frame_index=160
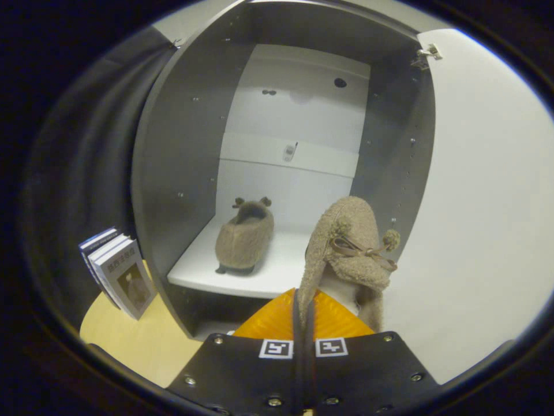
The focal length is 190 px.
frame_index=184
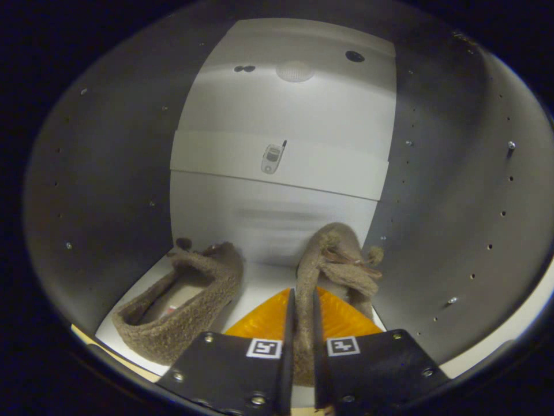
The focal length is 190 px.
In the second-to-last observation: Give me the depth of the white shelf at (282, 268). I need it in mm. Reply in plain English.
It's about 265 millimetres away.
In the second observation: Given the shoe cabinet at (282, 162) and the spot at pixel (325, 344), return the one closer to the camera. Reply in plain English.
Should be the spot at pixel (325, 344).
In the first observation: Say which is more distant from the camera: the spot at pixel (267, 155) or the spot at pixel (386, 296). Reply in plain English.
The spot at pixel (267, 155) is further.
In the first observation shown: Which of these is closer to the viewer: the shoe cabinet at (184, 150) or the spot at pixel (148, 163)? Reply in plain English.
The spot at pixel (148, 163) sits closer.
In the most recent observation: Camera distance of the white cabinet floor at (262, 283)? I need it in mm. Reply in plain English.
Depth: 259 millimetres.
